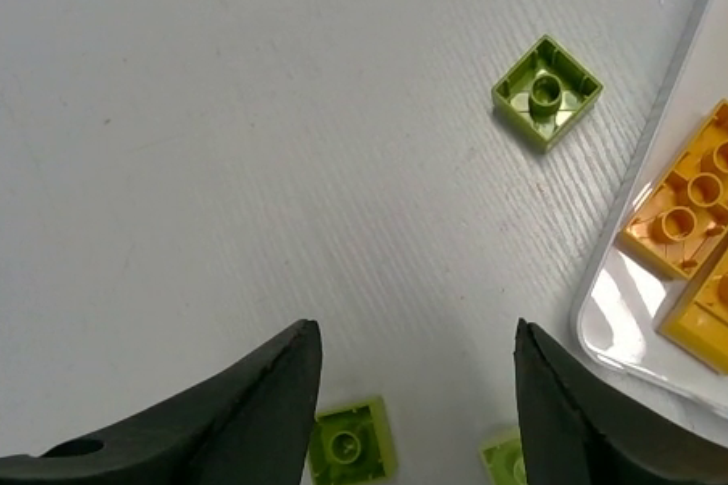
**If the photo were a map with north at the top, would the green brick near 501,455 be north of the green lego near 548,89?**
no

**After a quarter turn to the left, which edge would the green lego near 548,89 be closer to, the bottom or top?**
top

